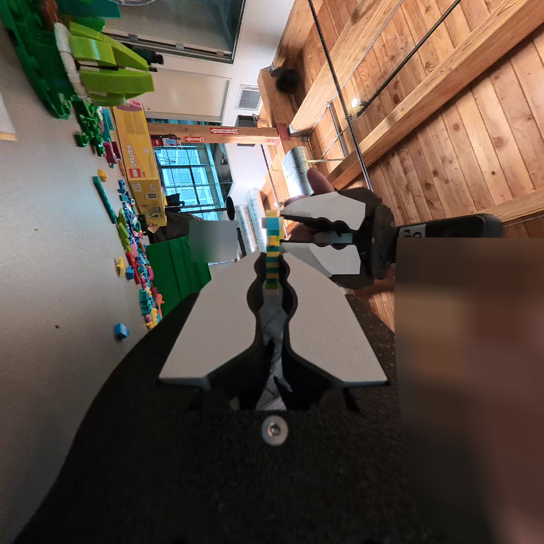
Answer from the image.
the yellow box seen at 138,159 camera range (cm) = 48
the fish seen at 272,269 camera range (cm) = 13
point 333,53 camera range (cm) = 278
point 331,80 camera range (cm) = 310
